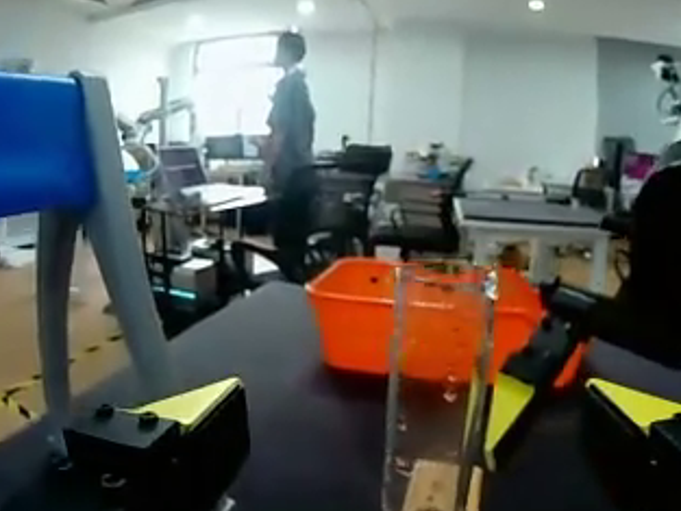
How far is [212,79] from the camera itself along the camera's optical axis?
571.6 centimetres

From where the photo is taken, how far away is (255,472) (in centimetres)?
31.7

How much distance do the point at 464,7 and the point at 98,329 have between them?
167.11 inches

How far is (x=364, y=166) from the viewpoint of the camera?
8.483 ft

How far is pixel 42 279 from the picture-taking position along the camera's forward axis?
9.81 inches

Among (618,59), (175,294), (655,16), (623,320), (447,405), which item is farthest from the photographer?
(618,59)

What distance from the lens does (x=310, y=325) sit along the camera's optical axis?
0.603 metres

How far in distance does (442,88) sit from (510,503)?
512.8 cm

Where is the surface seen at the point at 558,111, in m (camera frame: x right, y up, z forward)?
(2.400, 1.596, 4.567)

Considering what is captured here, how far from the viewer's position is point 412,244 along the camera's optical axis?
2539 mm

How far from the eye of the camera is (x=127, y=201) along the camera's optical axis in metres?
0.233

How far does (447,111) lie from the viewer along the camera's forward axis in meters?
4.897

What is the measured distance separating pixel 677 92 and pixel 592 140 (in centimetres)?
308.6

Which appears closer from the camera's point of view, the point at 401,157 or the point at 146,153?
the point at 146,153

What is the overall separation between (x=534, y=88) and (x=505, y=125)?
549 millimetres

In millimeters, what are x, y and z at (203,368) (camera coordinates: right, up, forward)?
(-149, -122, 474)

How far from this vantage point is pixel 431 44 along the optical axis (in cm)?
479.7

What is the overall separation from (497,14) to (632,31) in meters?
1.543

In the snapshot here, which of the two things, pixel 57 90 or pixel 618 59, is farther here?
pixel 618 59

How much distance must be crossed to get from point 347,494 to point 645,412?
265 millimetres

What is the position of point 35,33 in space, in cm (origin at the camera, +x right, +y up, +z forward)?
(-328.5, 215.2, 362.7)

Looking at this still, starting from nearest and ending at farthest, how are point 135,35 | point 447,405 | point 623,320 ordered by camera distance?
point 447,405 → point 623,320 → point 135,35
